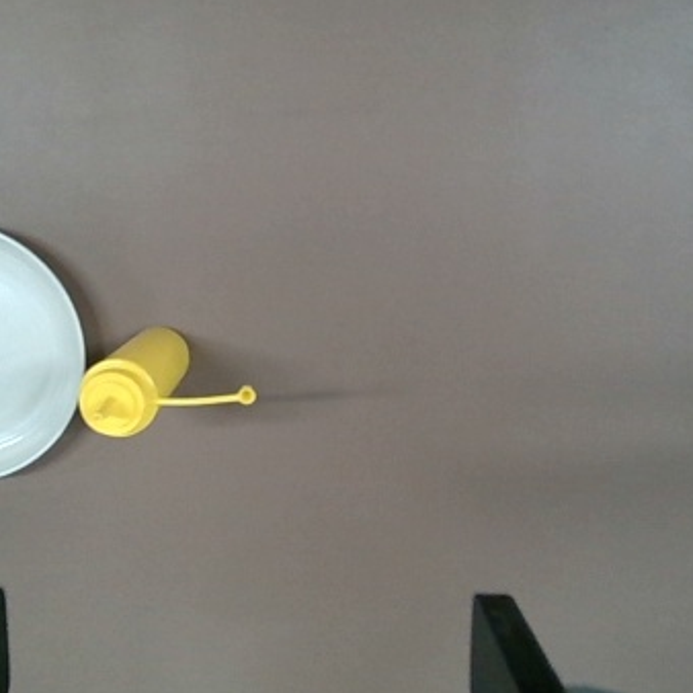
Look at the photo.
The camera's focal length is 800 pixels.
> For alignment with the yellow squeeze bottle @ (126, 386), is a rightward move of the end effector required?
No.
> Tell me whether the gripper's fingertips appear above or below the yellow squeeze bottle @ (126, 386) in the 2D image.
Below.
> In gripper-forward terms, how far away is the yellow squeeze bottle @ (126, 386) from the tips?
Roughly 290 millimeters.
